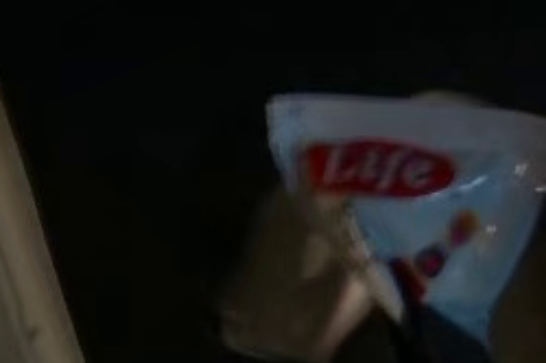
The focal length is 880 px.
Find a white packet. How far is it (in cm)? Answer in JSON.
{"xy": [416, 184], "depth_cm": 11.7}
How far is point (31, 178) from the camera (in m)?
0.505
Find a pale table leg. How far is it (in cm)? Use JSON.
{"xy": [3, 348], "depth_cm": 51.6}
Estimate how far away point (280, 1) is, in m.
0.493
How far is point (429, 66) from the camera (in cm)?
50.7
